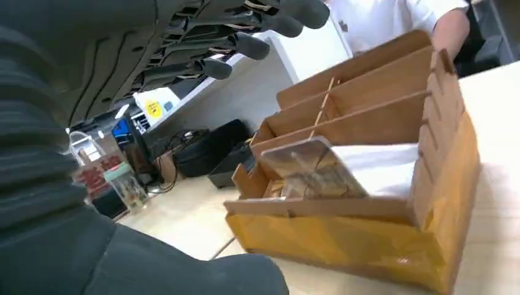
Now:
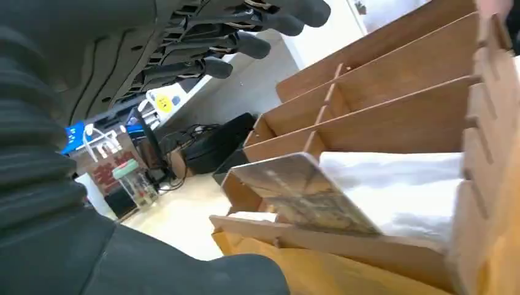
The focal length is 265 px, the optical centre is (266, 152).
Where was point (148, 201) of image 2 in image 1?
[139, 204]
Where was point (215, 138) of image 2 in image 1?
[207, 142]
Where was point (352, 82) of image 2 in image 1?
[341, 93]
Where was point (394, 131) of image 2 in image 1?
[374, 130]
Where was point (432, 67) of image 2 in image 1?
[401, 84]
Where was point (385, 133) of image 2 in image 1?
[368, 132]
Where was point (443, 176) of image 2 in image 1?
[408, 160]
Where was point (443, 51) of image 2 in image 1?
[408, 73]
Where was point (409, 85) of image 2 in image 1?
[385, 96]
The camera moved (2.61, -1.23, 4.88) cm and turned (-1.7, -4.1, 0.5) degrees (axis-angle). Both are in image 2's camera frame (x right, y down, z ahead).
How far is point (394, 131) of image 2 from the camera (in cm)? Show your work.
Same point in image 1: (374, 130)
Lens distortion: small
Corrected for the turn = (374, 130) rotated by (1.7, 4.1, -0.5) degrees = (397, 120)
Shift in y = 120 - 131 = -11 px
Pixels from centre = 120 - 152 = -32 px
Depth = (focal length × move down - pixels from centre × move ahead) / shift = (265 × (-1.23) - (-32) × 4.88) / (-11) = (-325.95 - (-156.16)) / (-11) = -169.79 / (-11) = 15.4 cm
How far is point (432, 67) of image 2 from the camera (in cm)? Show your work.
Same point in image 1: (401, 84)
Lens distortion: small
Corrected for the turn = (401, 84) rotated by (1.7, 4.1, -0.5) degrees = (426, 71)
Shift in x = 426 - 432 = -6 px, too small to triangulate
Depth ≈ 16.5 cm
